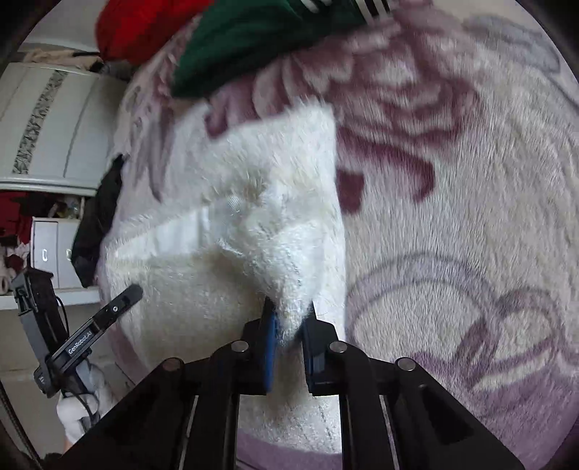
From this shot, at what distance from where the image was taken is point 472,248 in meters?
0.151

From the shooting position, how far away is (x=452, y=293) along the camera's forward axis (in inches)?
6.26

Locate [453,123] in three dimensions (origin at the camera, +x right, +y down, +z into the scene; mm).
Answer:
(165, -123, 153)

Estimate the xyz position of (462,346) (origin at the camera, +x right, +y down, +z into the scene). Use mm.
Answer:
(163, 94, 149)

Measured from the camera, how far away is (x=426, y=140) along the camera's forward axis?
0.169 m

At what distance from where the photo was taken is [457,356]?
0.491 feet

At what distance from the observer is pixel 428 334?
16.7 cm

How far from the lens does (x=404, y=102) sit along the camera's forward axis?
17.9 cm

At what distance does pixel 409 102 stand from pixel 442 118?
0.132 ft

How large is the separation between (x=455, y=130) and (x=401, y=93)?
2.80 inches

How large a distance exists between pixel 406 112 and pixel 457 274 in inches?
6.53

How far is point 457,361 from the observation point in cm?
14.9

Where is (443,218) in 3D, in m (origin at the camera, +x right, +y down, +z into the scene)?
(0.137, -0.025, 0.165)

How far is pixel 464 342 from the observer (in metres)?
0.148

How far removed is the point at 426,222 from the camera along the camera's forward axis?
0.172m
